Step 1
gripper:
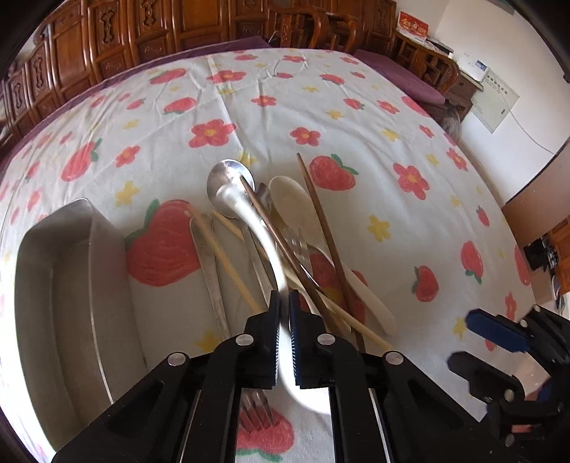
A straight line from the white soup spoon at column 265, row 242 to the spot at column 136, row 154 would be 201 millimeters long.
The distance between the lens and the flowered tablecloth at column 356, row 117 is 268 millimeters.
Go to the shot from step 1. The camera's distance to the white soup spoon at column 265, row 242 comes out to 146 millimeters.
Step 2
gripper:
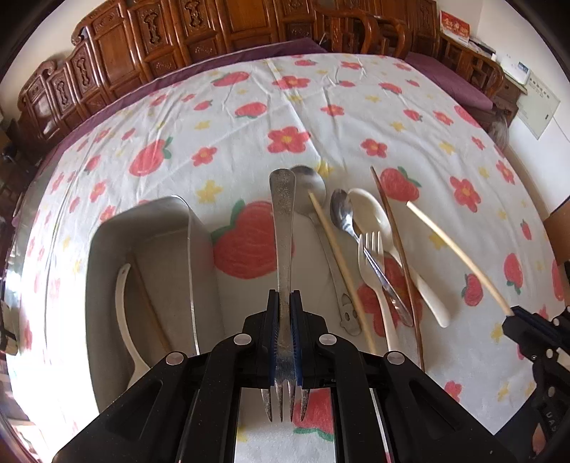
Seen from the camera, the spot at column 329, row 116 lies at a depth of 271 millimeters.
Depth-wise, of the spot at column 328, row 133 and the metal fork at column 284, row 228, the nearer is the metal fork at column 284, row 228.
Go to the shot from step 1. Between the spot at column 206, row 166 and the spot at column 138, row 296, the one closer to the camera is the spot at column 138, row 296.
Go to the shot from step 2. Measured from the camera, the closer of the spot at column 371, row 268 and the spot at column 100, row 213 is the spot at column 371, row 268.
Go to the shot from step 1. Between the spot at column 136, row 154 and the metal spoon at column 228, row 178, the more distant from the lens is the spot at column 136, row 154.
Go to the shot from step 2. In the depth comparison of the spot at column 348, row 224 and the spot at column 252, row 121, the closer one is the spot at column 348, row 224.
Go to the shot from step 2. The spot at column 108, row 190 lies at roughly 256 millimeters from the camera.
